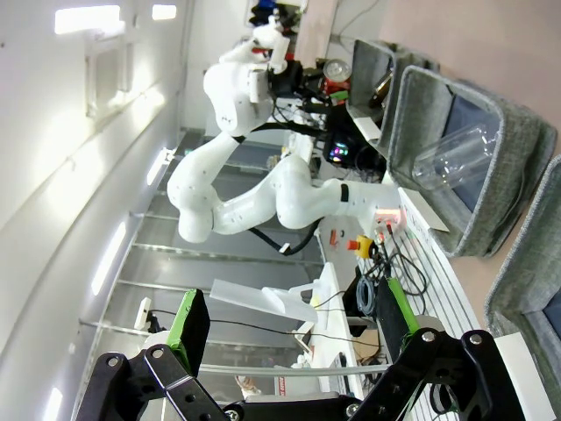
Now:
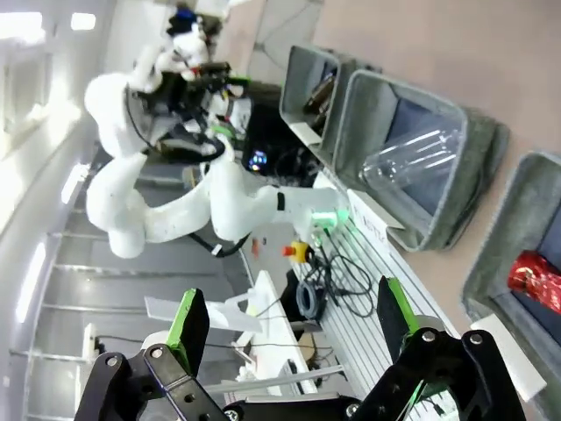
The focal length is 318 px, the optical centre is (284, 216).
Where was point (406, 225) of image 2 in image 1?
[451, 228]
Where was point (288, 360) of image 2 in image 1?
[340, 353]
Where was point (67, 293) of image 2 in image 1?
[143, 271]
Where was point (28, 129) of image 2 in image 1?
[111, 114]
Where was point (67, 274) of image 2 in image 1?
[146, 253]
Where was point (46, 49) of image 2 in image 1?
[127, 39]
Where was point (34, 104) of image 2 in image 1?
[117, 91]
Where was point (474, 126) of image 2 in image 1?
[513, 127]
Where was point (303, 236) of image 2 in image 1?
[367, 231]
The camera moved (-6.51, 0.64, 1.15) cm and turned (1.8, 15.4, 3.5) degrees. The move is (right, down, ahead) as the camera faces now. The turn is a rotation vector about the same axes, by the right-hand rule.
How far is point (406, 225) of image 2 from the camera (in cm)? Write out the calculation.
Same point in image 1: (451, 228)
Lens distortion: too large to triangulate
Depth by eye ≈ 49.8 cm
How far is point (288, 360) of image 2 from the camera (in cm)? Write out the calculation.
Same point in image 1: (340, 353)
Lens distortion: too large to triangulate
Depth by eye ≈ 97.4 cm
